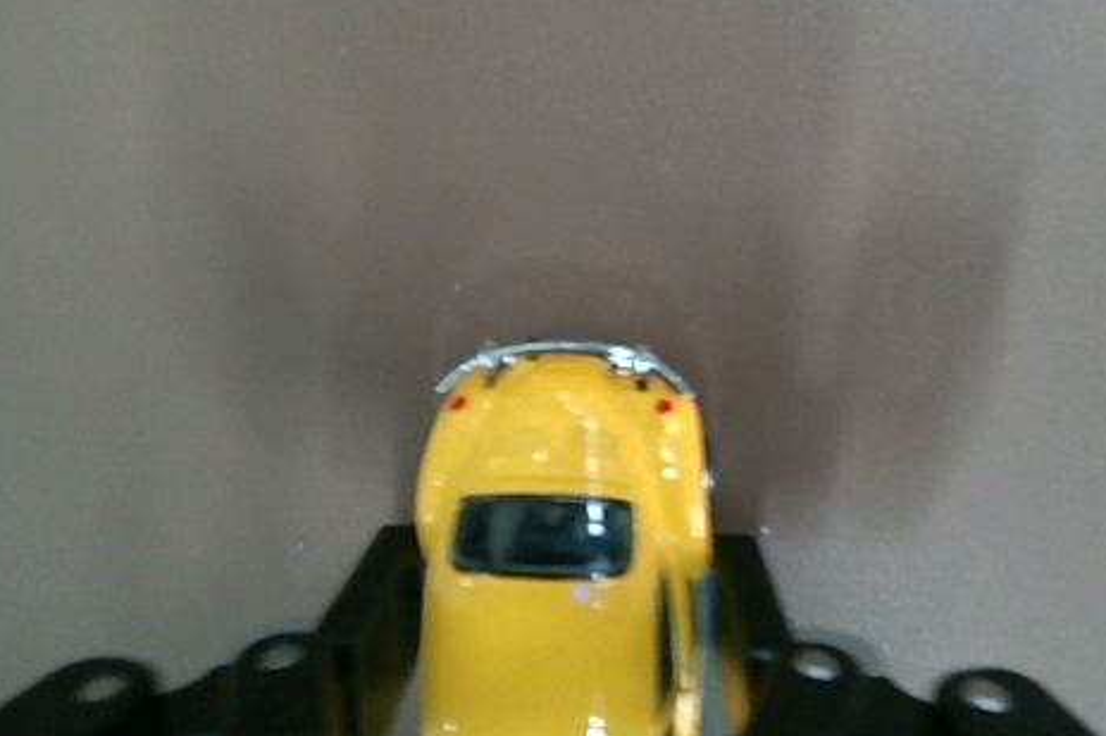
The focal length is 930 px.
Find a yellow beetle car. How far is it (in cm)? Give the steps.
Position in the image: (566, 479)
Edges: (427, 576), (704, 576)
Size in the image = 704 - 427 = 277 px
Actual size ≈ 4.0 cm
Depth = focal length × actual size / size in the image = 930 × 4.0 / 277 = 13.4 cm
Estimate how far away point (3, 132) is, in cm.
16.3
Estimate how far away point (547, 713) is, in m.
0.126
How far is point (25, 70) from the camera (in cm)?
16.1
